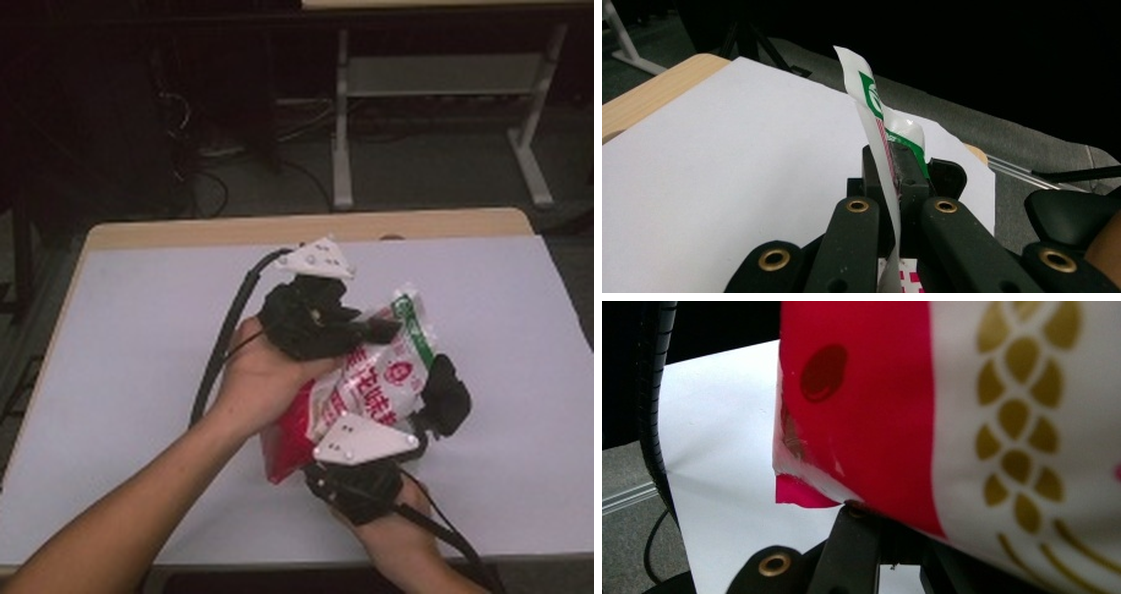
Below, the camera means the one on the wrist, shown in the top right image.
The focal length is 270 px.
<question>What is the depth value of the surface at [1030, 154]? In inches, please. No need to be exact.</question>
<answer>58 inches</answer>
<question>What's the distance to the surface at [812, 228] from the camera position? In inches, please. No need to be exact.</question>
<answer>12 inches</answer>
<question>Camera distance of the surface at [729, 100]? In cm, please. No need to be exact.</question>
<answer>43 centimeters</answer>
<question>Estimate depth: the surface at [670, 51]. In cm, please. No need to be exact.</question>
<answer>168 centimeters</answer>
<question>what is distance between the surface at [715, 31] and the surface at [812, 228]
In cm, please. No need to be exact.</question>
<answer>148 centimeters</answer>
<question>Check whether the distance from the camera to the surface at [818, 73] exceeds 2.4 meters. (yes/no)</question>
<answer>No</answer>
